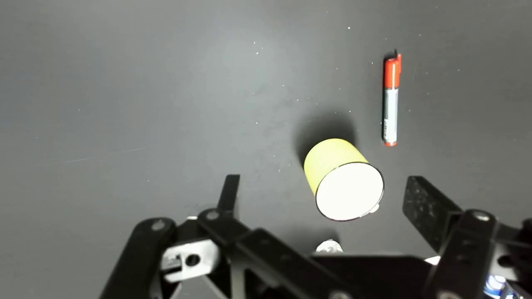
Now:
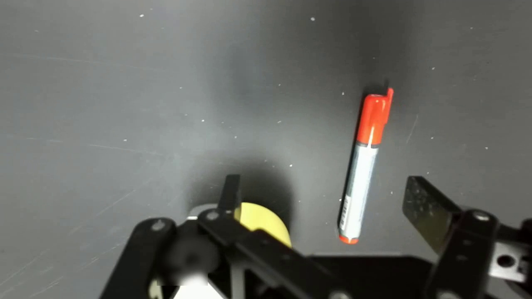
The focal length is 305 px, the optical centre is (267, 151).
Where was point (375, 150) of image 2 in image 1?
[396, 90]
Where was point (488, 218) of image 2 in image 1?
on the gripper
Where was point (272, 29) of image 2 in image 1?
[328, 39]
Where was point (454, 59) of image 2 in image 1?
[430, 26]
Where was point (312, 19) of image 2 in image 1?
[349, 28]
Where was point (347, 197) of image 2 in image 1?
[385, 119]
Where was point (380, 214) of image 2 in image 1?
[405, 125]
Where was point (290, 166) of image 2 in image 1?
[349, 111]
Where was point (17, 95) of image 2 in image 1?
[198, 114]
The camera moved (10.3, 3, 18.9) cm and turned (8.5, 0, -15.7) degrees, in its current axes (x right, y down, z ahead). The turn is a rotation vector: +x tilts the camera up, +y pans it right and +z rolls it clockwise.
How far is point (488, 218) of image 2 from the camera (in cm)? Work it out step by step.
In image 1: it moves with the camera, so can't triangulate
Estimated depth ≈ 11.4 cm
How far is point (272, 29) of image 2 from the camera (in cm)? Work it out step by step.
In image 1: (328, 39)
Lens distortion: small
Corrected for the turn = (328, 39) rotated by (-8.5, 0, 15.7) degrees = (347, 107)
Disparity in y = 107 - 29 = 78 px
Pixels from centre = 107 - 151 = -44 px
Depth = (focal length · move down - pixels from centre · move ahead) / disparity = (305 · 3 - (-44) · 18.9) / 78 = (915 - (-831.6)) / 78 = 1746.6 / 78 = 22.4 cm
